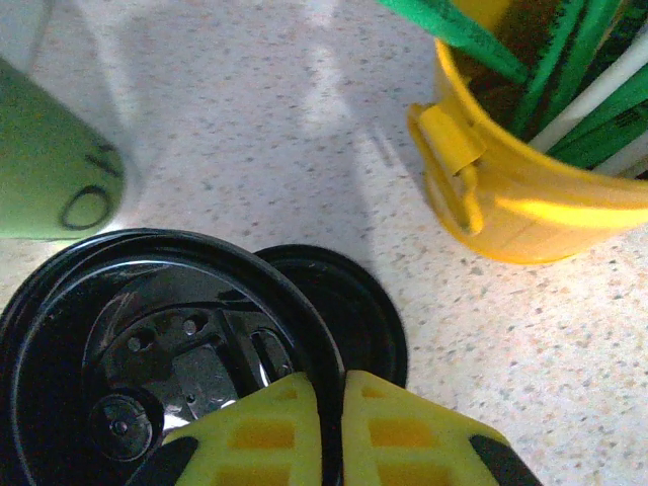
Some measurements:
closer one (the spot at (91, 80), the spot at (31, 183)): spot at (31, 183)
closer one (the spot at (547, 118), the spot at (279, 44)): spot at (547, 118)
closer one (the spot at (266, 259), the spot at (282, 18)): spot at (266, 259)
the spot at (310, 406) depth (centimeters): 7.3
